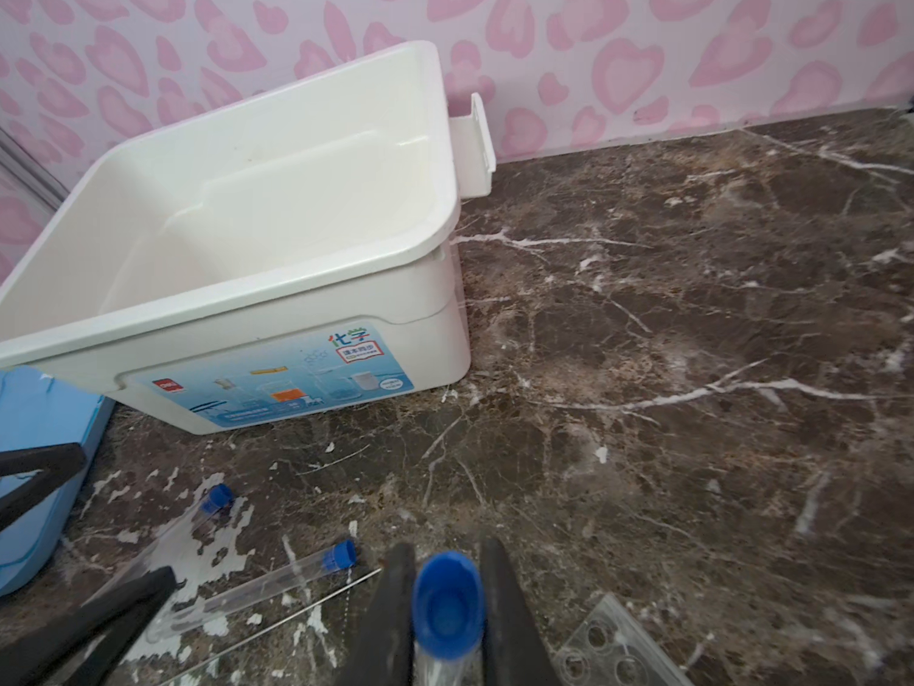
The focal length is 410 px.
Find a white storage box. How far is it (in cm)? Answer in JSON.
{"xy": [234, 285], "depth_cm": 21.3}
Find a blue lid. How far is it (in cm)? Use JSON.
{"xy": [218, 498], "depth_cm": 33.7}
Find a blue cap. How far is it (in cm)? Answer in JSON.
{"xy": [449, 590], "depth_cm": 8.2}
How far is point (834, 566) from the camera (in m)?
0.226
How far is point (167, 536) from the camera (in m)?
0.335
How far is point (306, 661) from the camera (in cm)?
26.6
